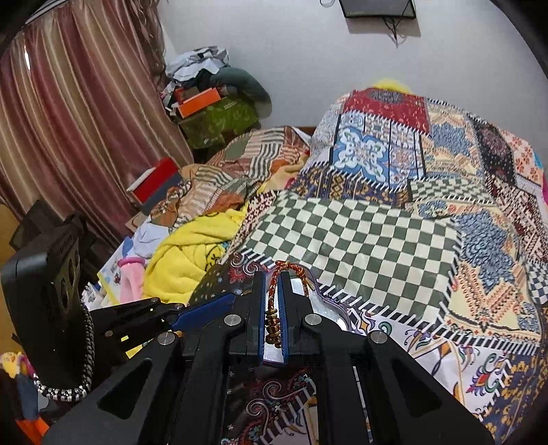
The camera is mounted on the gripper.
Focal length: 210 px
> i need the depth for the spot at pixel (418,156)
Measure in cm. Just the number.
36.5
> Which would the camera see as farther away: the spot at pixel (342,98) or the spot at pixel (247,110)?
spot at pixel (247,110)
> Any idea how far the spot at pixel (311,112) is from the spot at pixel (418,156)? Measure in cm. Just the number.
114.5
> From where the camera is, is the spot at pixel (333,216) the more distant one compared to the spot at pixel (144,177)? (Y/N)
N.
> Let me know the depth of the spot at pixel (311,112). Measure in cm. Just the number.
131.3
> Depth estimate for the spot at pixel (223,206), please. Measure in cm. Just the number.
64.9
> How far would I have to move to get from the spot at pixel (342,98) to the spot at pixel (247,110) in a straight line? Measure in cm. Just the number.
105.9
